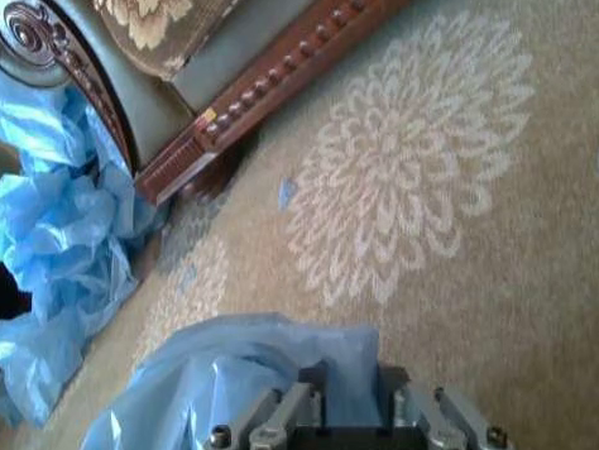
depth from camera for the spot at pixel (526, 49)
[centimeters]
The camera is 55.9 cm from the spot at pixel (526, 49).

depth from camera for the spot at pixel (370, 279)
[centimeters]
The camera is 57.4 cm from the spot at pixel (370, 279).

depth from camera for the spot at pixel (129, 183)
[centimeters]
The camera is 122.3 cm from the spot at pixel (129, 183).

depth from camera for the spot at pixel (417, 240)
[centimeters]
The camera is 54.7 cm from the spot at pixel (417, 240).

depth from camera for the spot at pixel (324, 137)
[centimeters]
The camera is 84.2 cm from the spot at pixel (324, 137).

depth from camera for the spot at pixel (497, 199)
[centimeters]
The camera is 48.7 cm from the spot at pixel (497, 199).

